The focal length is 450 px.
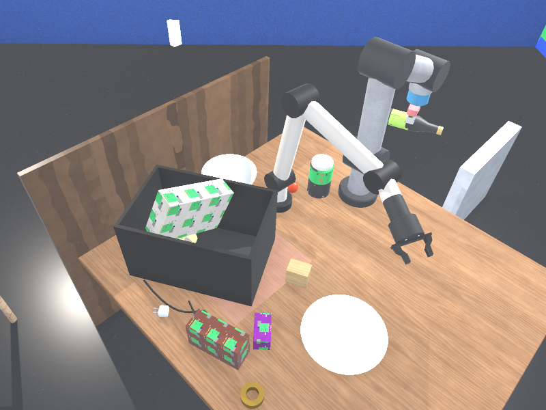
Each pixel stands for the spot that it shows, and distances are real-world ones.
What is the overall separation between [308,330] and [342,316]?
0.111 m

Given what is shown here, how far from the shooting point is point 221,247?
141.2 cm

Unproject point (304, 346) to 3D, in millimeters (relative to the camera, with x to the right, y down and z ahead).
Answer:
(83, 371, 1174)

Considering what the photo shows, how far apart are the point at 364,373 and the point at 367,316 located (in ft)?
0.525

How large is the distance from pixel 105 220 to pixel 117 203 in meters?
0.077

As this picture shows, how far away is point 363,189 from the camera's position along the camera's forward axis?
1.531 meters

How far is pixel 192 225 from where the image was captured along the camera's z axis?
127.9 cm

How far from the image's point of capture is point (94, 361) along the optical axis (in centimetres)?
181.9

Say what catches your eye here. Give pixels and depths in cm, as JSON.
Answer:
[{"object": "charger", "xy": [162, 311], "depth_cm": 122.5}, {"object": "bottle", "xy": [418, 124], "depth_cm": 161.4}]

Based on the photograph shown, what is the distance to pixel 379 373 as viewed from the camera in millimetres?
1149

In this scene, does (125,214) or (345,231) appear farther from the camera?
(345,231)

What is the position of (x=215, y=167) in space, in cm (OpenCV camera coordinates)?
(-21.0, -13.8, 162.3)

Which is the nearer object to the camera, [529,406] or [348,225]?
[348,225]

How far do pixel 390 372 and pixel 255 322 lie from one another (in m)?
0.372

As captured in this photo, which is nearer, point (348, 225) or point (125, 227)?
point (125, 227)

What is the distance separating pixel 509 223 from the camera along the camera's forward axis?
2.425 metres

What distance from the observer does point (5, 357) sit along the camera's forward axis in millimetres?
1816

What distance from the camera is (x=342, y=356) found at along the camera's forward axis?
3.851 ft
